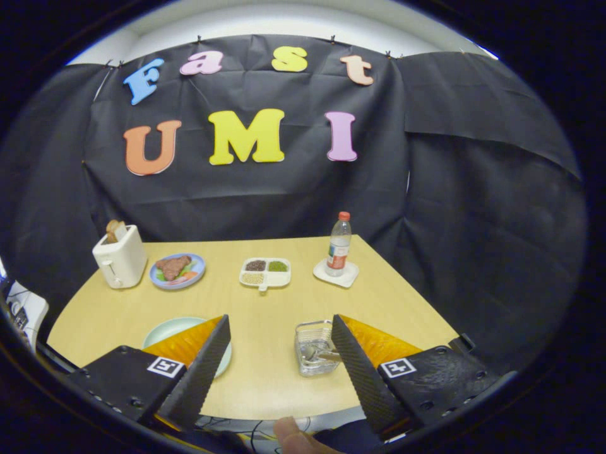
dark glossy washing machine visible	no
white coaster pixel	335,275
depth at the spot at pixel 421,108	67.1 centimeters
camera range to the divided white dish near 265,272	61.0 centimeters
